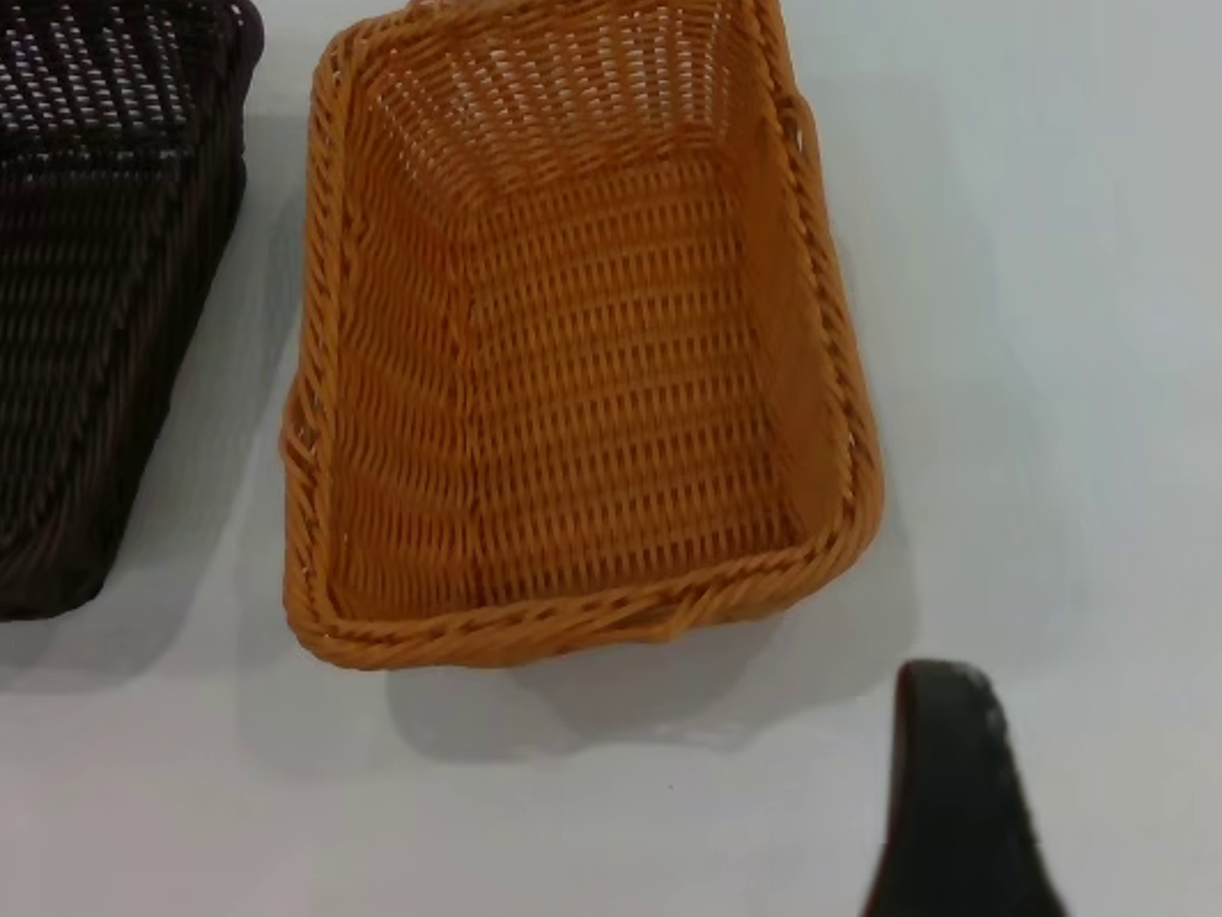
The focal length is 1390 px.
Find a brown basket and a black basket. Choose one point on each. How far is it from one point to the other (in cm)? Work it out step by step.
Brown basket: at (575, 322), depth ≈ 56.9 cm
Black basket: at (90, 253), depth ≈ 63.3 cm
Gap in the image plane ≈ 22.5 cm
Depth gap = 63.3 - 56.9 = 6.4 cm
Total distance = √(gap in the image plane² + depth gap²) = √(22.5² + 6.4²) = 23.4 cm
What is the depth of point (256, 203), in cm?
64.4
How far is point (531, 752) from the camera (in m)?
0.487
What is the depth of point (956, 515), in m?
0.507
